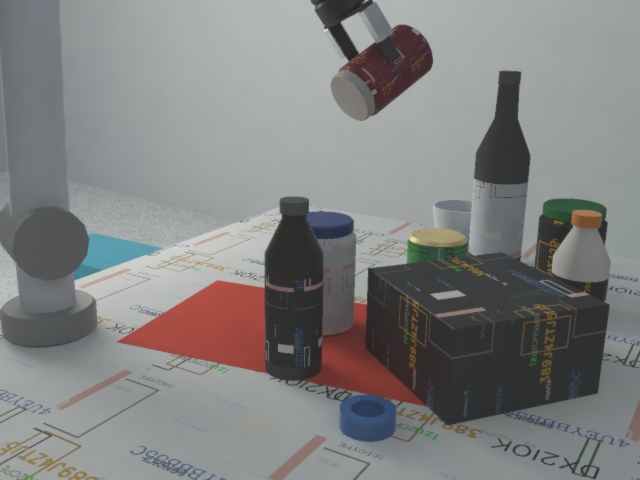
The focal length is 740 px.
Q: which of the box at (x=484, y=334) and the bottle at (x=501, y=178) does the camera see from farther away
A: That would be the bottle.
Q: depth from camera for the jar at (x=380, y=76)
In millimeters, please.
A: Depth: 1022 mm.
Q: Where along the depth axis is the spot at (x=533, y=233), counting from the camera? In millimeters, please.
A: Maybe 3213 mm.
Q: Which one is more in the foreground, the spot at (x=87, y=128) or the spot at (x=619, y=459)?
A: The spot at (x=619, y=459) is nearer.
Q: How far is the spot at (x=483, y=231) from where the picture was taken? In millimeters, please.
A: Around 1054 mm.
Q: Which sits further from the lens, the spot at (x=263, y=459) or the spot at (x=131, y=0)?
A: The spot at (x=131, y=0) is further away.
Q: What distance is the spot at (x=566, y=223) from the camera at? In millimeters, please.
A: Somewhere near 912 mm.
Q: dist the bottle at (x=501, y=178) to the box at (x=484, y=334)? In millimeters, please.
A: Looks like 394 mm.
